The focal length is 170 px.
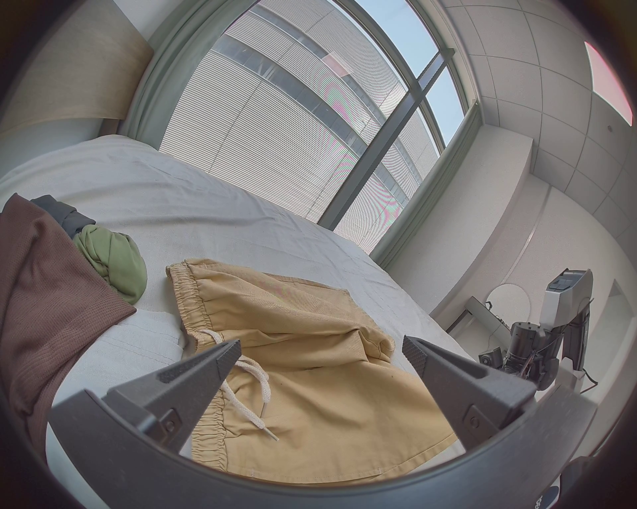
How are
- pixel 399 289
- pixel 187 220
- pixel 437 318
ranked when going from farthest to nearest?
pixel 437 318 → pixel 399 289 → pixel 187 220

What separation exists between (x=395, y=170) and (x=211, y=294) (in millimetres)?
1827

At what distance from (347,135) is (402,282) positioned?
1.698 m

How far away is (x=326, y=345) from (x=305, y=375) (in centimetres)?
5.1

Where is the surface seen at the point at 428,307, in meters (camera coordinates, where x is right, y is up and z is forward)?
(1.243, -0.590, 1.680)

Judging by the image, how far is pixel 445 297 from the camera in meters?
1.619

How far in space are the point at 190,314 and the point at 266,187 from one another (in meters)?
1.167

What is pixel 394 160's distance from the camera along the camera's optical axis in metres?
1.433

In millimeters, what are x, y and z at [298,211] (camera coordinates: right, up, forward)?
(-157, 355, 1404)

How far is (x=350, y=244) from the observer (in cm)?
144.1

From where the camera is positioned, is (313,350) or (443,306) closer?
(313,350)

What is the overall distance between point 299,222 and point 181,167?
2.266 feet

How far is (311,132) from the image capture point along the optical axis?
3.512ft

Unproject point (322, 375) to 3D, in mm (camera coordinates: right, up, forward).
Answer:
(7, -167, 206)

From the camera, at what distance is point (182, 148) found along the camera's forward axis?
2.431 feet

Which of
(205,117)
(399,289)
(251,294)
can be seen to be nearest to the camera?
(251,294)

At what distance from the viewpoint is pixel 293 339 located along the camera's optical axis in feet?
0.667

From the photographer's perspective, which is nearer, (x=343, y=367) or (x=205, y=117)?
(x=343, y=367)

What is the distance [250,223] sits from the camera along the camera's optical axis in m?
0.550

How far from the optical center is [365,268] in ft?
3.297

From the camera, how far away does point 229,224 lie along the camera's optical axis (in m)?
0.458

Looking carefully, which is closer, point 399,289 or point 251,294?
point 251,294

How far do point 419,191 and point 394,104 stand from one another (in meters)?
0.935
